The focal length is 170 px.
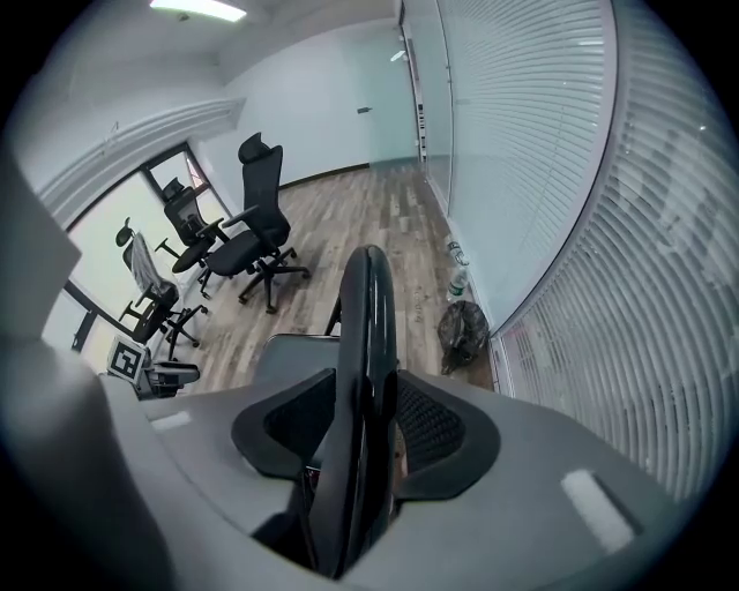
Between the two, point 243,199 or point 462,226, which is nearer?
point 462,226

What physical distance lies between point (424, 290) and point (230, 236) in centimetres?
292.7

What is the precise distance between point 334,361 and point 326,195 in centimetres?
238.1

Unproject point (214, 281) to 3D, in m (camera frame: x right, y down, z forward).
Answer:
(-1.766, -0.112, 1.531)

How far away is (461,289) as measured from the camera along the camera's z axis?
0.823 m

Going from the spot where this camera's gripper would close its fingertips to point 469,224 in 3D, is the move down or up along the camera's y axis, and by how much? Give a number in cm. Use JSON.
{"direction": "up", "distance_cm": 46.1}

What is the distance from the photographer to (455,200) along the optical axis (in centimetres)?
112.1

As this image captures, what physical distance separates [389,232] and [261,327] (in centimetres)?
123.0

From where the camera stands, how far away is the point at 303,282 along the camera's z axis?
1260 millimetres

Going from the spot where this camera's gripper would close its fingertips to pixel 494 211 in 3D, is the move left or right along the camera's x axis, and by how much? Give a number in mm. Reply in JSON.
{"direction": "right", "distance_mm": 525}

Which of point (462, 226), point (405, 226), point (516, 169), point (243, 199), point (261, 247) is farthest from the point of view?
point (243, 199)

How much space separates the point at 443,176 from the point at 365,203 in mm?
889

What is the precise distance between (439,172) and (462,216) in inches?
28.83

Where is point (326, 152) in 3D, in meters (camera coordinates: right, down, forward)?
(-0.787, -2.316, 2.405)

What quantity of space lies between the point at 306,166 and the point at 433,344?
3382mm

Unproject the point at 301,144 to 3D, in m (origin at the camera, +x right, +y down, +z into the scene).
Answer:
(-1.190, -2.444, 2.270)

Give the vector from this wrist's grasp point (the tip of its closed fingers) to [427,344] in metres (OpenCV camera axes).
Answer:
(0.287, 0.221, 0.741)

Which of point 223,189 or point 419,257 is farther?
point 223,189

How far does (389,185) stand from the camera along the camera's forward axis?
203.8cm

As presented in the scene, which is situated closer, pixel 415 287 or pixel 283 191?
pixel 415 287

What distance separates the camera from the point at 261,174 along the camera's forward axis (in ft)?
3.082

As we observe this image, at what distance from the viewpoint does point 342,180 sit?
2466mm

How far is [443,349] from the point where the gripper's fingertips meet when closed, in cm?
76.5

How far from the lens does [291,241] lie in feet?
5.399

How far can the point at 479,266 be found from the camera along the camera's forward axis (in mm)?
863

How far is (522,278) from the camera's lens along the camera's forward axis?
0.480 m

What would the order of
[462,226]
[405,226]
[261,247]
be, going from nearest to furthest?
[261,247] → [462,226] → [405,226]
